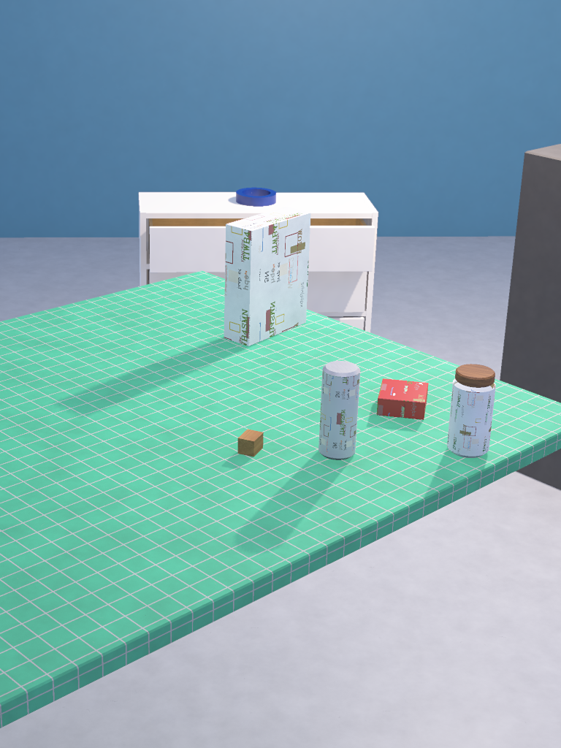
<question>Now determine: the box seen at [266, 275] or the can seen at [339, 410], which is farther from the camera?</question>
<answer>The box.</answer>
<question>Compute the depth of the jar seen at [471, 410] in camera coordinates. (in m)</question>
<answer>1.75 metres.</answer>
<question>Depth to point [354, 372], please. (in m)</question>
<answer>1.72 metres.</answer>
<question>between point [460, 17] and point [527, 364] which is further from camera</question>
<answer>Point [460, 17].</answer>
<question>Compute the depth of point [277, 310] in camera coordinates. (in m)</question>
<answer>2.20 metres.</answer>
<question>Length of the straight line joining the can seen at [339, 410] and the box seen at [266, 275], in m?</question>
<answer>0.48 metres.</answer>
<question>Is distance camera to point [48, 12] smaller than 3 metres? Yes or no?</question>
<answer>No.</answer>
